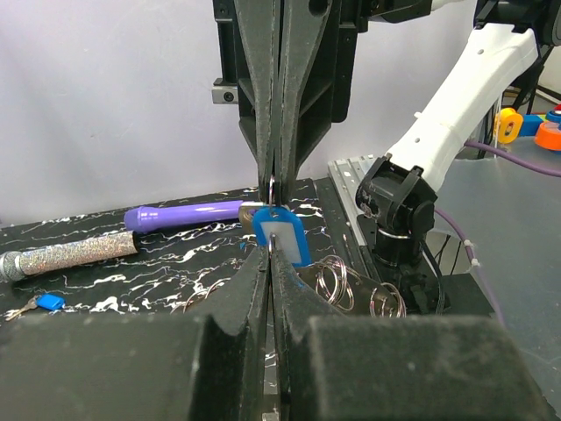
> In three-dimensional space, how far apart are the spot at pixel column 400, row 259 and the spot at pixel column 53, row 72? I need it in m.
0.624 m.
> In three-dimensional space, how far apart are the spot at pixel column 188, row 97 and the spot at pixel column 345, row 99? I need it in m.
0.484 m.
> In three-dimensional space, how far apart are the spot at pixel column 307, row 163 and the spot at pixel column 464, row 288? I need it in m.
0.390 m.
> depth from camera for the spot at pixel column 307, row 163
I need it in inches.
28.5 in.
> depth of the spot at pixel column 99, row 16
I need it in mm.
520 mm.
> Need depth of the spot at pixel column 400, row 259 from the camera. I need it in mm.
464 mm.
